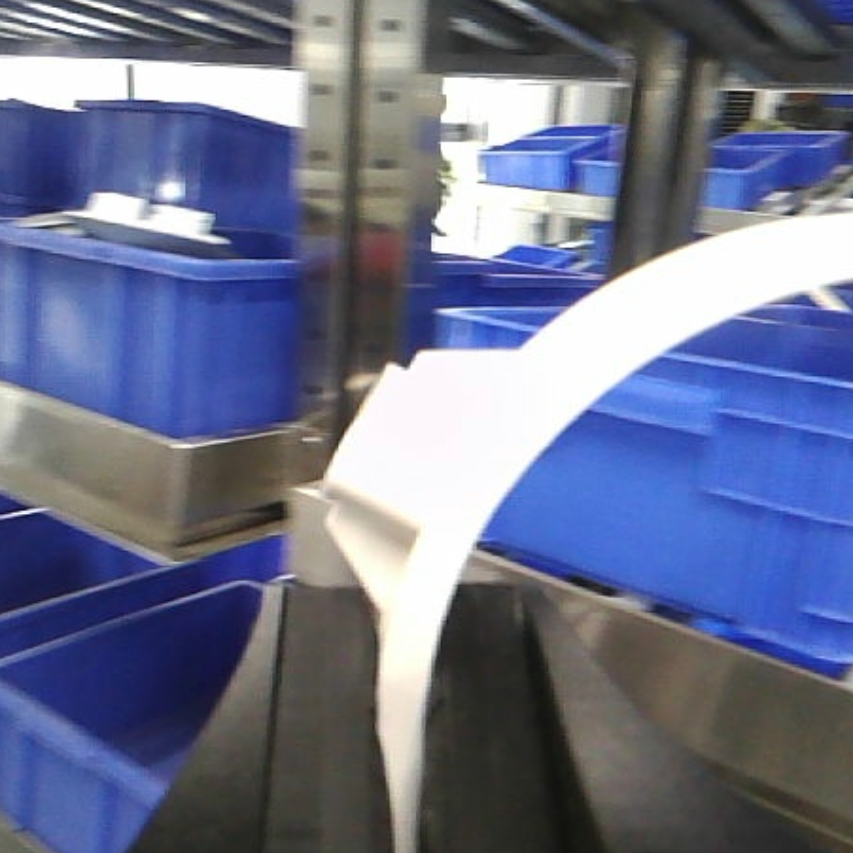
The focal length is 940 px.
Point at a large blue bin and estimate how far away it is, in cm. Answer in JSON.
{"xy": [171, 345], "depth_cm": 77.4}
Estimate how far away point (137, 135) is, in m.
1.09
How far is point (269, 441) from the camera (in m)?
0.82
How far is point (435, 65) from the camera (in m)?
0.70
